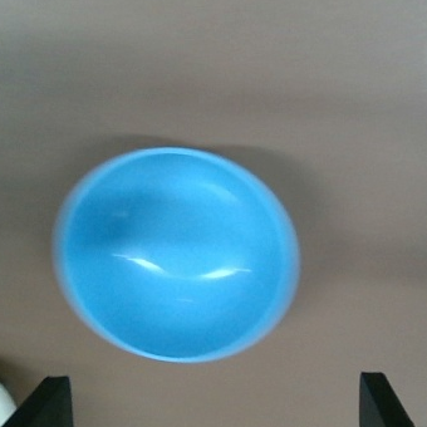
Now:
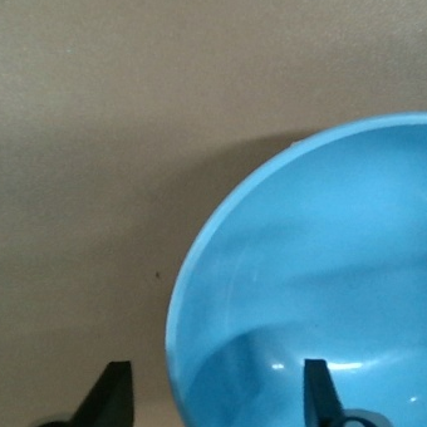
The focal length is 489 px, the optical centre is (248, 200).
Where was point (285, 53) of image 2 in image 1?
[173, 95]
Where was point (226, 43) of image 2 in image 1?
[143, 80]
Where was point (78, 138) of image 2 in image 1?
[50, 108]
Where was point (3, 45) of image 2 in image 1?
[21, 47]
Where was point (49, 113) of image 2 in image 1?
[37, 90]
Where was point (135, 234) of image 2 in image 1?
[69, 169]
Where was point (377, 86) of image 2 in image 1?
[220, 126]
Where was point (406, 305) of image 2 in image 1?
[208, 250]
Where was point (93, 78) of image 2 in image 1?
[66, 78]
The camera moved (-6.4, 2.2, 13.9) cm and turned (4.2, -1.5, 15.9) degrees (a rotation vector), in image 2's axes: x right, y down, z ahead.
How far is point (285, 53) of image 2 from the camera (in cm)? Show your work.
Same point in image 1: (173, 95)
Lens distortion: small
Corrected for the turn = (173, 95) rotated by (-4.2, 1.5, -15.9) degrees = (166, 154)
Parallax in x = 166 - 285 = -119 px
Pixels from centre = 166 - 248 = -82 px
Depth = (focal length * move right - pixels from centre * move ahead) / parallax = (489 * (-6.4) - (-82) * 13.9) / (-119) = (-3129.6 - (-1139.8)) / (-119) = -1989.8 / (-119) = 16.7 cm
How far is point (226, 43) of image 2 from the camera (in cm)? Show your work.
Same point in image 1: (143, 80)
Lens distortion: small
Corrected for the turn = (143, 80) rotated by (-4.2, 1.5, -15.9) degrees = (134, 148)
Parallax in y = 148 - 43 = 105 px
Pixels from centre = 148 - 200 = -52 px
Depth = (focal length * move down - pixels from centre * move ahead) / parallax = (489 * 2.2 - (-52) * 13.9) / 105 = (1075.8 - (-722.8)) / 105 = 1798.6 / 105 = 17.1 cm
